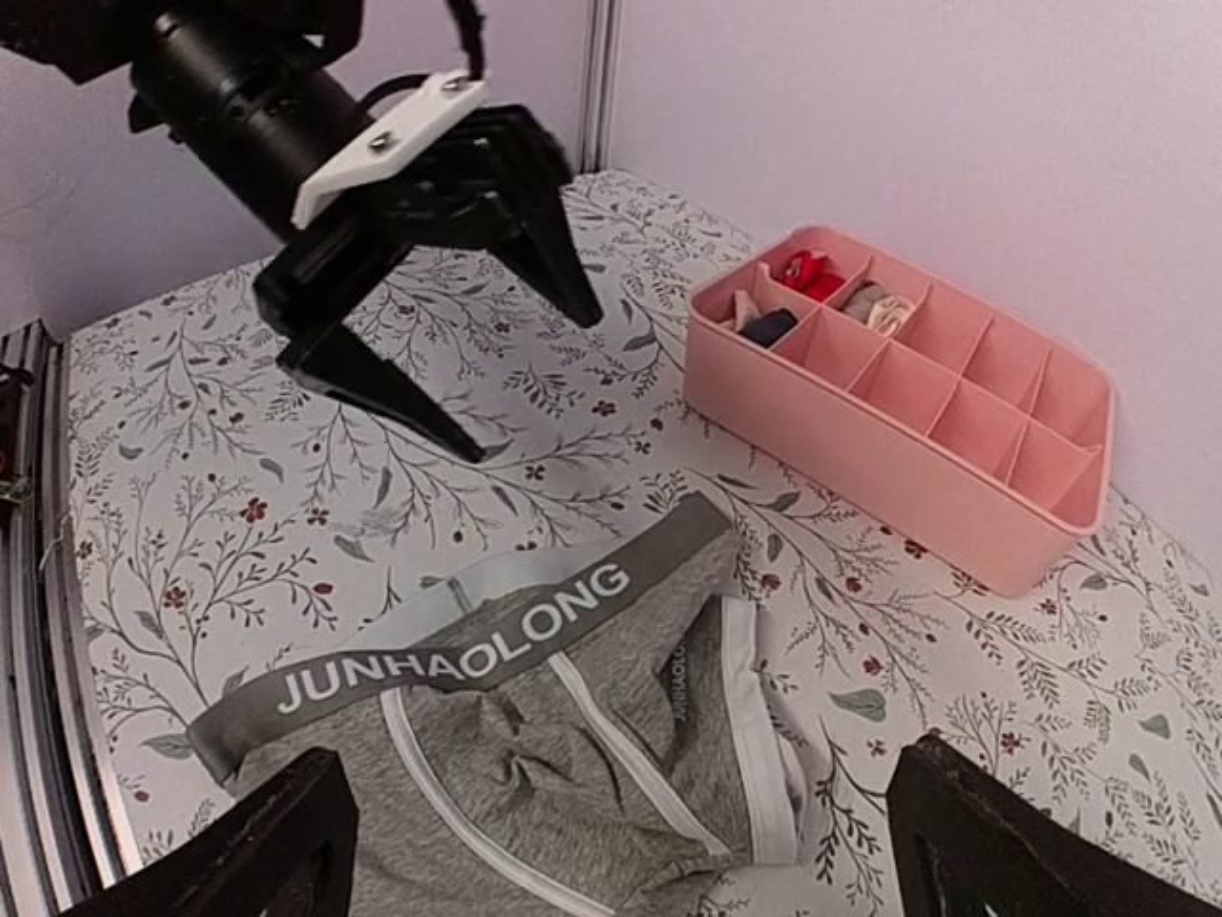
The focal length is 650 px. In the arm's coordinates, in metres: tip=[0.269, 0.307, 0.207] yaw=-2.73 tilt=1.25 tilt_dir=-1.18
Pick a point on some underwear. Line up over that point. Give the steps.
Underwear: at (575, 755)
Spot straight below the gripper: (586, 914)
Gap right in the picture ≈ -0.005 m
Gap up in the picture ≈ 0.068 m
Picture right, in the arm's axes = (cos(yaw), sin(yaw)) = (cos(-2.73), sin(-2.73)) = (-0.916, -0.400)
Picture up, in the arm's axes = (-sin(yaw), cos(yaw)) = (0.400, -0.916)
Move = gap right * picture right + gap up * picture up = -0.005 * (-0.916, -0.400) + 0.068 * (0.400, -0.916) = (0.032, -0.060) m
New position = tip + move = (0.269, 0.307) + (0.032, -0.060) = (0.301, 0.247) m
Length of the move = sqrt(0.032^2 + (-0.060)^2) = 0.068 m
Lined up before the move (within 0.02 m)? 0.068 >= 0.02, so no
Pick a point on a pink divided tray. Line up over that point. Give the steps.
Pink divided tray: at (965, 428)
Spot straight below the gripper: (586, 914)
Gap right in the picture ≈ 0.272 m
Gap up in the picture ≈ 0.293 m
Picture right, in the arm's axes = (cos(yaw), sin(yaw)) = (cos(-2.73), sin(-2.73)) = (-0.916, -0.400)
Picture up, in the arm's axes = (-sin(yaw), cos(yaw)) = (0.400, -0.916)
Move = gap right * picture right + gap up * picture up = 0.272 * (-0.916, -0.400) + 0.293 * (0.400, -0.916) = (-0.132, -0.377) m
New position = tip + move = (0.269, 0.307) + (-0.132, -0.377) = (0.137, -0.070) m
Length of the move = sqrt((-0.132)^2 + (-0.377)^2) = 0.399 m
Lined up before the move (within 0.02 m)? 0.399 >= 0.02, so no
